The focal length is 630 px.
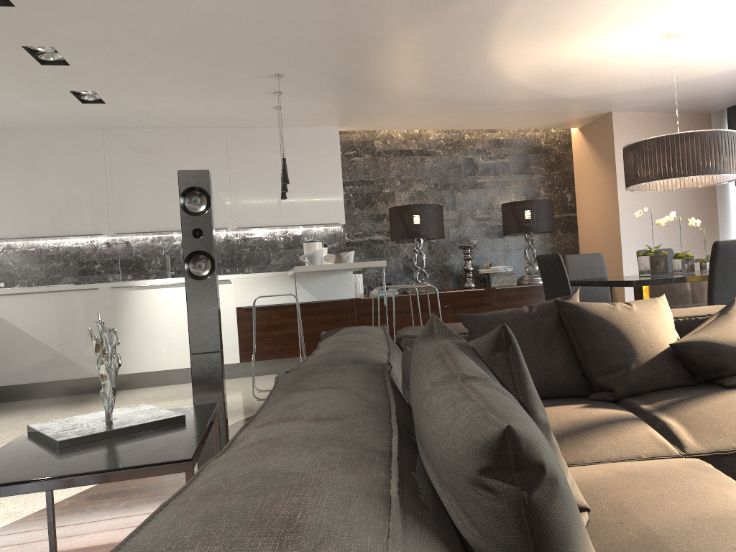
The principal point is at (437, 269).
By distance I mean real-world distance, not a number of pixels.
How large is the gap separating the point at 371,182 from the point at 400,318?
1.66 m

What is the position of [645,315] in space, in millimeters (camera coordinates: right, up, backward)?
(751, -167, -2288)

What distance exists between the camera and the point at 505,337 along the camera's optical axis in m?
1.10

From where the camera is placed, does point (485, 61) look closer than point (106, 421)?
No

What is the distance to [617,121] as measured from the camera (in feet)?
22.5

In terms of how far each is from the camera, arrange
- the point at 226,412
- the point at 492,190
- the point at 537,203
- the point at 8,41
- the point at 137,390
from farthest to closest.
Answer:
the point at 492,190
the point at 537,203
the point at 137,390
the point at 8,41
the point at 226,412

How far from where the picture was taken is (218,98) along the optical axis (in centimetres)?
541

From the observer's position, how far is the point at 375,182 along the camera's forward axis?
23.5 feet

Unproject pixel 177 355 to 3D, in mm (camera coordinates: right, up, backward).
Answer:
(-2438, -804, -5934)

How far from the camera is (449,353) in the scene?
101cm

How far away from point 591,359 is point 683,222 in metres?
5.49

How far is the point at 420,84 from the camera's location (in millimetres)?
5393

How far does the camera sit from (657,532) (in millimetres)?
1068

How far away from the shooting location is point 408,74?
5.10m

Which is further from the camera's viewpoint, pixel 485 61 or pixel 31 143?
pixel 31 143

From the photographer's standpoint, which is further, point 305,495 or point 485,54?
point 485,54

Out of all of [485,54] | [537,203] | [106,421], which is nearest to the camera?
[106,421]

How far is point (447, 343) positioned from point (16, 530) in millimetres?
2351

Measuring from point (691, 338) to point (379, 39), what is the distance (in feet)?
10.1

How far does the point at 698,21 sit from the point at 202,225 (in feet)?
12.6

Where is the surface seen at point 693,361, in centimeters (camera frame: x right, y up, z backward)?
(87, -31, -215)

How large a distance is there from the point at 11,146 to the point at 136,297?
1857mm

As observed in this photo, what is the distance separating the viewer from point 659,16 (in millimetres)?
4229
